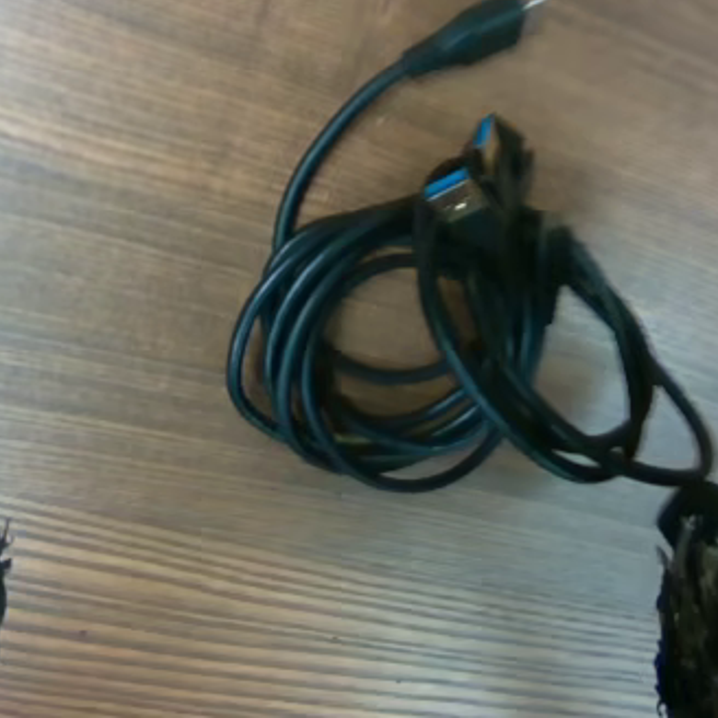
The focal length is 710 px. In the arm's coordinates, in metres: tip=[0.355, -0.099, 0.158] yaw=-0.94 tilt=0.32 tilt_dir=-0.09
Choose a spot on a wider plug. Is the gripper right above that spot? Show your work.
Wider plug: pixel (484, 149)
Spot straight below the gripper: (241, 326)
Error right in the image ≈ 0.079 m
Error up in the image ≈ 0.061 m
Image right, in the arm's axes = (cos(yaw), sin(yaw)) = (cos(-0.94), sin(-0.94)) = (0.590, -0.808)
Image up, in the arm's axes = (-sin(yaw), cos(yaw)) = (0.808, 0.590)
Move = error right × image right + error up × image up = 0.079 × (0.590, -0.808) + 0.061 × (0.808, 0.590) = (0.096, -0.028) m
Goal = tip + move = (0.355, -0.099) + (0.096, -0.028) = (0.451, -0.127) m
Distance to move = √(0.096² + (-0.028)²) = 0.100 m
Lined up (within 0.02 m)? 0.100 ≥ 0.02, so no
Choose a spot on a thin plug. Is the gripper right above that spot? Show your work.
Thin plug: pixel (517, 14)
Spot straight below the gripper: (241, 326)
Error right in the image ≈ 0.094 m
Error up in the image ≈ 0.106 m
Image right, in the arm's axes = (cos(yaw), sin(yaw)) = (cos(-0.94), sin(-0.94)) = (0.590, -0.808)
Image up, in the arm's axes = (-sin(yaw), cos(yaw)) = (0.808, 0.590)
Move = error right × image right + error up × image up = 0.094 × (0.590, -0.808) + 0.106 × (0.808, 0.590) = (0.141, -0.013) m
Goal = tip + move = (0.355, -0.099) + (0.141, -0.013) = (0.496, -0.112) m
Distance to move = √(0.141² + (-0.013)²) = 0.142 m
Lined up (within 0.02 m)? 0.142 ≥ 0.02, so no
